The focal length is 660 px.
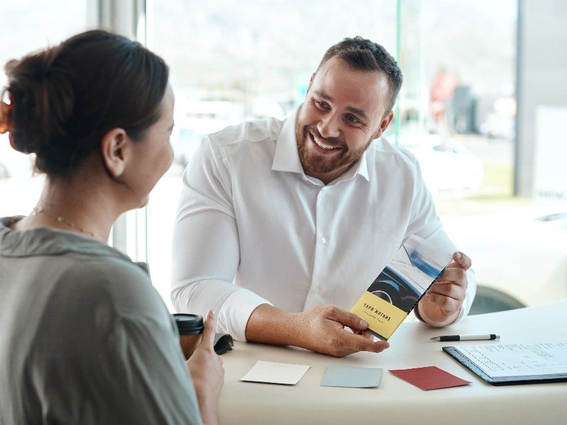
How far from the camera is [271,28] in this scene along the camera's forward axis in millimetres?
3902

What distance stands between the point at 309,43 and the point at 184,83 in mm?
768

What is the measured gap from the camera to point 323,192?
221 cm

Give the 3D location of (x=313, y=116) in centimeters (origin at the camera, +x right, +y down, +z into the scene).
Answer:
(10, -31, 213)

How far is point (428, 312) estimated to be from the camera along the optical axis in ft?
6.15

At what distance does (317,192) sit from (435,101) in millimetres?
3004

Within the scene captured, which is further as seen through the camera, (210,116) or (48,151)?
(210,116)

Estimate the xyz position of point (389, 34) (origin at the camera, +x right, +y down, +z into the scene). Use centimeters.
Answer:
(63, -106, 395)

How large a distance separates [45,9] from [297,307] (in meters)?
2.12

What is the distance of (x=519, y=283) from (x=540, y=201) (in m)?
0.86

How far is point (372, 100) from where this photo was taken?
211 cm

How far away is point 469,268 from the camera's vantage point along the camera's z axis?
1961 mm

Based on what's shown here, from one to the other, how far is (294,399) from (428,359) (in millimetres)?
427

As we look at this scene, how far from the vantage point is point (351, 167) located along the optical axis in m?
2.26

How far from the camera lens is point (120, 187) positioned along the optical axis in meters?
1.07

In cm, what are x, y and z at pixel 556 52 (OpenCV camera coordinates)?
(200, -118, 489)

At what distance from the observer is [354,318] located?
1.59 meters

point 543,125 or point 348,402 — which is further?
point 543,125

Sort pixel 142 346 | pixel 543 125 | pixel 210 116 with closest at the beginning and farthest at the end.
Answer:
pixel 142 346, pixel 210 116, pixel 543 125

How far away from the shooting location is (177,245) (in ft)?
6.66

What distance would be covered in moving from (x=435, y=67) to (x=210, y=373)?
424 centimetres

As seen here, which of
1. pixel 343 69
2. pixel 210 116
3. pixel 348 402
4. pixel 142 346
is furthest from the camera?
pixel 210 116

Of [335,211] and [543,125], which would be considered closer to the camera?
[335,211]
